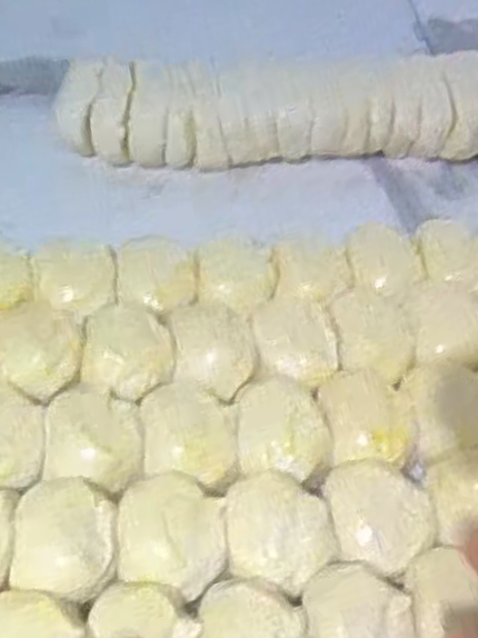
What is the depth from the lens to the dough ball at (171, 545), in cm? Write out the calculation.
Edge pixels: (185, 474), (186, 602)
Real size across the line of sight ≈ 6.0 cm
Size in pixels = √((186 − 185)² + (602 − 474)²) = 128 px
Focal length ≈ 800 px
Depth = focal length × real size / size in pixels = 800 × 6.0 / 128 = 37.5 cm
